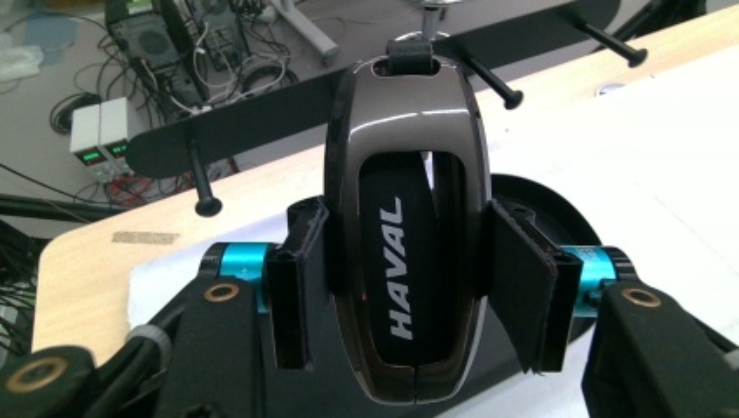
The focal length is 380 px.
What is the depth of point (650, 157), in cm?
37.3
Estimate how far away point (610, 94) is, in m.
0.426
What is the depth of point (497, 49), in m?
0.184
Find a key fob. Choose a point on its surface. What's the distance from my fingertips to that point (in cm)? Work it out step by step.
Where the fingertips would meet: pixel (403, 230), depth ≈ 11.2 cm
Key fob: pixel (406, 176), depth ≈ 7.7 cm
Ahead = object depth − fingertip depth = 7.7 − 11.2 = -3.5 cm
Right of the fingertips ≈ -0.3 cm
Down from the fingertips ≈ -1.3 cm
Total distance = √(ahead² + right² + down²) = √((-3.5)² + (-0.3)² + (-1.3)²) = 3.7 cm
